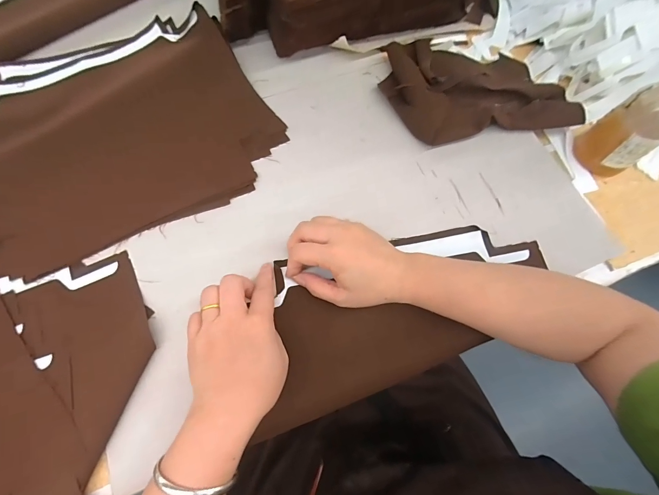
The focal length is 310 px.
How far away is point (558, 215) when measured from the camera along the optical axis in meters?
0.358

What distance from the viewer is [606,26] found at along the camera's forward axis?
0.380 metres

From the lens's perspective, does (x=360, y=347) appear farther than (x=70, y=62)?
No

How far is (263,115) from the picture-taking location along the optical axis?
406mm

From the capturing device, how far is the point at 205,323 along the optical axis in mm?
271

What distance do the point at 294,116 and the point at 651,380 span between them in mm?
420

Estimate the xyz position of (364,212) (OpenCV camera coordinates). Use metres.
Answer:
(0.041, -0.041, 0.366)

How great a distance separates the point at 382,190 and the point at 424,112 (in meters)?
0.118

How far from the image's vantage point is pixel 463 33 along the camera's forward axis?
1.518ft

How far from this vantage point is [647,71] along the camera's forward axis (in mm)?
378

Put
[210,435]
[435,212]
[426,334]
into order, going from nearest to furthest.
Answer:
[210,435] → [426,334] → [435,212]

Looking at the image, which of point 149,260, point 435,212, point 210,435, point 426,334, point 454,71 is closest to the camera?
point 210,435

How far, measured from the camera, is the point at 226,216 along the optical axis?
0.358 metres

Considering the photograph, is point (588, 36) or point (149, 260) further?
point (588, 36)

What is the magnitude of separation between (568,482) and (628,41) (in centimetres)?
47.3

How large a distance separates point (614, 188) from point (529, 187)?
106 mm

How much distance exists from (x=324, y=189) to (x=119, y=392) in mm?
288

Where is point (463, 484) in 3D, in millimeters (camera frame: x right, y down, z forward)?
(115, 204, 269)

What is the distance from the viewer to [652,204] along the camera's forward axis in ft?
1.239

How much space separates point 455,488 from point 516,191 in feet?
1.032

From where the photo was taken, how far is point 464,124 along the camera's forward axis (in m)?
0.377

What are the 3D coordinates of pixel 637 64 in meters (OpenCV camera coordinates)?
(0.365, -0.216, 0.371)
